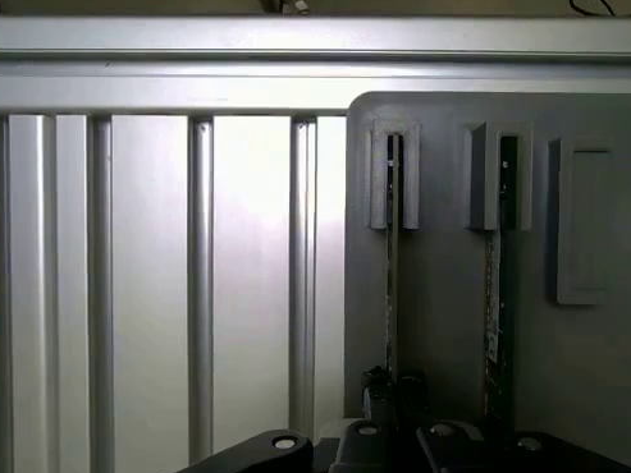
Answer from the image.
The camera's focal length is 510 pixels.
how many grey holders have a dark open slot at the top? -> There are two holders with a dark open slot.
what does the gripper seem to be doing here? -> handling a thin board in a slotted holder
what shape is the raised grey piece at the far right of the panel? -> a tall rectangle
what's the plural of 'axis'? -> axes
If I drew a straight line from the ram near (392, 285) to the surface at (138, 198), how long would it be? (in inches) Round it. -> About 4 inches
